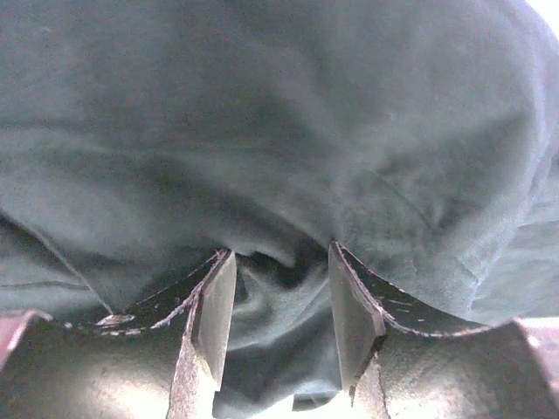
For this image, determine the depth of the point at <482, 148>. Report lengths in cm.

14.1 cm

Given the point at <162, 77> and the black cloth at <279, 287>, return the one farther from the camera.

the black cloth at <279, 287>

